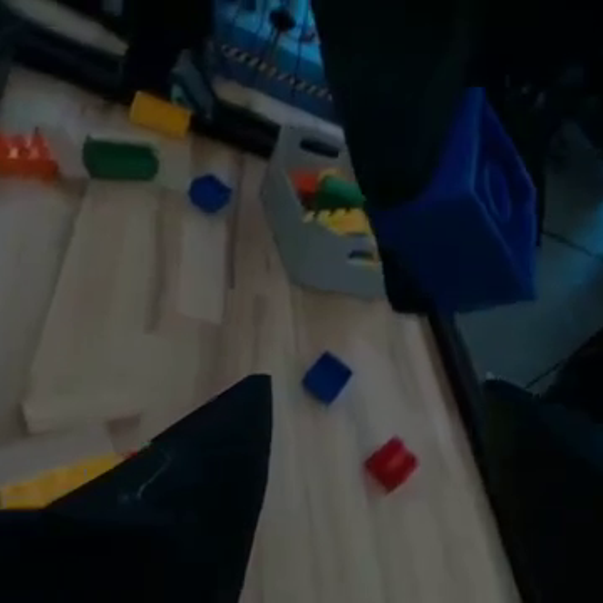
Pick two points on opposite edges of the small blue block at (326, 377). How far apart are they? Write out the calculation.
True size: about 3.7 cm
Opposite edges: (313, 396), (339, 360)
Size in pixels = sqrt((339 - 313)^2 + (396 - 360)^2) = 44 px
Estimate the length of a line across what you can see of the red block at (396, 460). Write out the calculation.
True size: about 3.6 cm
Opposite edges: (375, 479), (408, 451)
Size in pixels = sqrt((408 - 375)^2 + (479 - 451)^2) = 43 px
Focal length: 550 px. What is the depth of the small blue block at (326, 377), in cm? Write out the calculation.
Distance = focal length * true size / size in pixels = 550 * 3.7 / 44 = 46.2 cm
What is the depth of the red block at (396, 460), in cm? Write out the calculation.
Distance = focal length * true size / size in pixels = 550 * 3.6 / 43 = 46.0 cm
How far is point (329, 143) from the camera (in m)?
0.669
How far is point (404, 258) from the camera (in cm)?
11.1
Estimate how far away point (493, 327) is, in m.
2.352
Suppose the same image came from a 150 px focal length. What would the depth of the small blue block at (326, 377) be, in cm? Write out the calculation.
Distance = focal length * true size / size in pixels = 150 * 3.7 / 44 = 12.6 cm
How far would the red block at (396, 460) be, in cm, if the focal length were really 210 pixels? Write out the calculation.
Distance = focal length * true size / size in pixels = 210 * 3.6 / 43 = 17.6 cm
